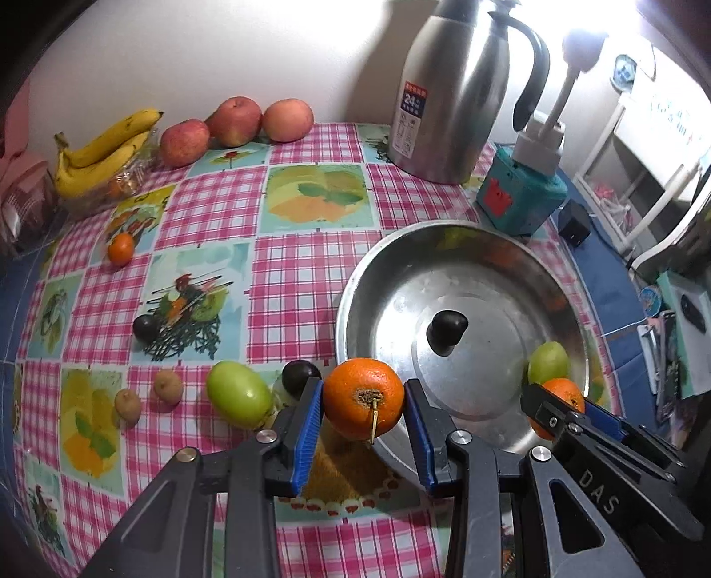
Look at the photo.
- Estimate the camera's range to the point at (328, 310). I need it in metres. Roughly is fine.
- Around 0.22 metres.
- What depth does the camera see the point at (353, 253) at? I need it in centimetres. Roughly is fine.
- It's roughly 25 centimetres from the lens.
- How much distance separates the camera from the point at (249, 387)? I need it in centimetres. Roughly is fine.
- It's roughly 15 centimetres from the lens.
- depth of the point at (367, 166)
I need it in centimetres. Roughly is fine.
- Depth: 31 centimetres.
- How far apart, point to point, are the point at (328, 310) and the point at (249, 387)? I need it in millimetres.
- ~91 millimetres
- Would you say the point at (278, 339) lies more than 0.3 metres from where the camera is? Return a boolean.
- false
